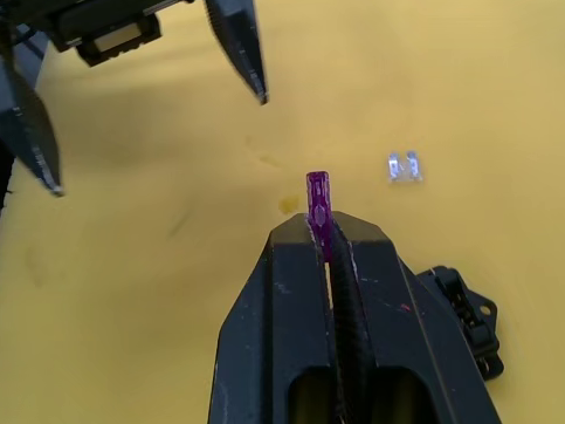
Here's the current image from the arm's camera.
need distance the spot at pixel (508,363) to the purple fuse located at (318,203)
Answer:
15.4 cm
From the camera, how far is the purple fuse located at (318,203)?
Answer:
10.0 cm
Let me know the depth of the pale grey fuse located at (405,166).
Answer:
25.5 cm
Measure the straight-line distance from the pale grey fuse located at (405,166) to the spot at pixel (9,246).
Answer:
24.8 cm
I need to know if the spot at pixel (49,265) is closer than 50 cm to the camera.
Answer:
Yep
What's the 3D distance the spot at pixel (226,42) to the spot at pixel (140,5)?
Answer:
4.7 cm
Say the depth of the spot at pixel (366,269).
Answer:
7.3 cm
